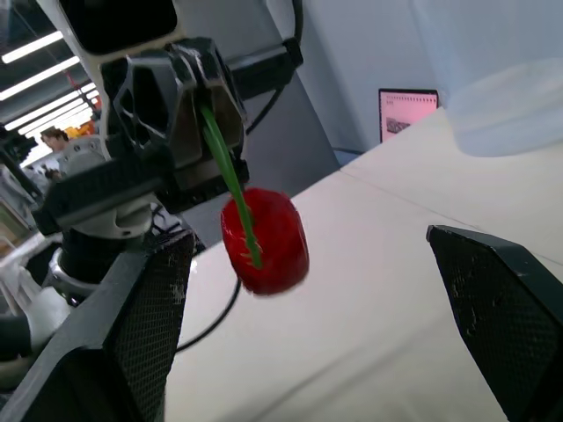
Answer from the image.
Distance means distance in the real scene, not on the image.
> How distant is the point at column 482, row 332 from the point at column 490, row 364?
around 0.7 cm
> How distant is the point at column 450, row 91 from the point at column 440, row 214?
around 18.4 cm
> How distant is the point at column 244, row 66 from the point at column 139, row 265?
around 8.9 cm
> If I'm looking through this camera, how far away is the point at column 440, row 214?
around 41.3 cm
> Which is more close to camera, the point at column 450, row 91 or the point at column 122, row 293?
the point at column 122, row 293
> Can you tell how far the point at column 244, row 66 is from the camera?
around 13.0 cm
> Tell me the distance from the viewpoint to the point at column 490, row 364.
around 7.3 cm
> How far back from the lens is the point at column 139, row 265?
around 7.2 cm
